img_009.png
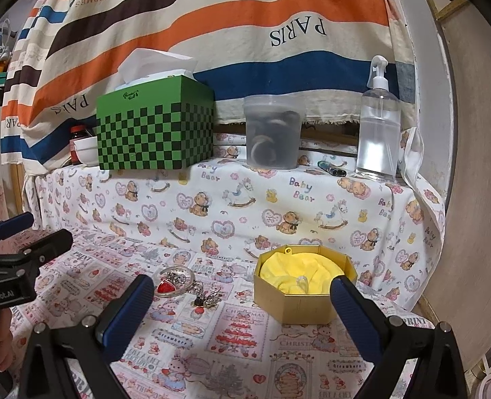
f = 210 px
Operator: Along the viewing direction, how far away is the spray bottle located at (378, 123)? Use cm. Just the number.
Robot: 25.8
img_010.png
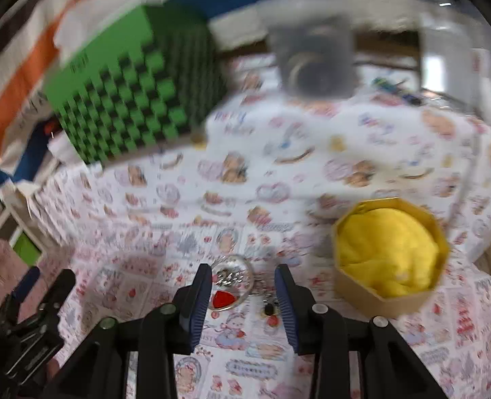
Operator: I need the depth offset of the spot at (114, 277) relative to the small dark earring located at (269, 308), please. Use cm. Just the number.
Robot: 6.2
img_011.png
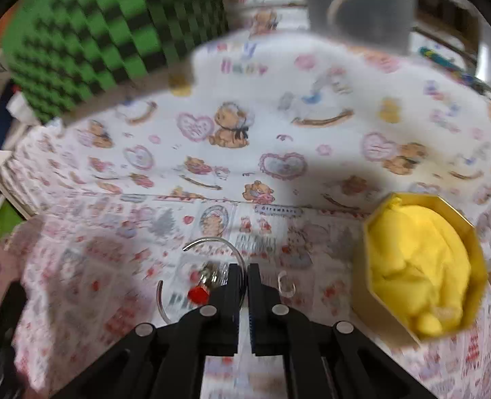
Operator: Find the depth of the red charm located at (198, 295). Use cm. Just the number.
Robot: 13.8
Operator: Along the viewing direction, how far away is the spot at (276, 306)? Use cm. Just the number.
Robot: 7.8
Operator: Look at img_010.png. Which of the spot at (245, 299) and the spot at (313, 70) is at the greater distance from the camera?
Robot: spot at (245, 299)
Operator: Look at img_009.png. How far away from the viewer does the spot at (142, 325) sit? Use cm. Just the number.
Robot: 16.9
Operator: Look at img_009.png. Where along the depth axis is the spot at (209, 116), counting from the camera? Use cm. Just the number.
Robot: 34.5
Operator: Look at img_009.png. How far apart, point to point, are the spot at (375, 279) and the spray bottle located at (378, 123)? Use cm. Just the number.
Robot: 24.0
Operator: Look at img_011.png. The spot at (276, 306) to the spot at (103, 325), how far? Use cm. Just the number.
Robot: 16.8
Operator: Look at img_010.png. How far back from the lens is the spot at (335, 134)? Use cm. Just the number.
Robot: 16.1
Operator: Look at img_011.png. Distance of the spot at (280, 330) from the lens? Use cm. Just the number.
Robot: 6.8
